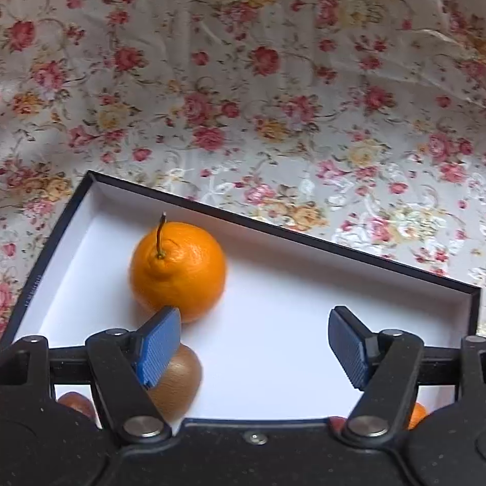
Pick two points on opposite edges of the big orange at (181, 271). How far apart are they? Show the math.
Actual span ~ 6.3 cm
Opposite edges: (133, 254), (223, 286)
Apparent span = sqrt((223 - 133)**2 + (286 - 254)**2) = 96 px
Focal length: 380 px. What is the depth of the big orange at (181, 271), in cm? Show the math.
Distance from the camera = focal length * actual span / apparent span = 380 * 6.3 / 96 = 24.9 cm
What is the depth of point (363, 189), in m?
0.336
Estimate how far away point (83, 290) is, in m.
0.287
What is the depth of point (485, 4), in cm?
26.3
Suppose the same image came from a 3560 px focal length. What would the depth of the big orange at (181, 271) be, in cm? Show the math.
Distance from the camera = focal length * actual span / apparent span = 3560 * 6.3 / 96 = 233.6 cm
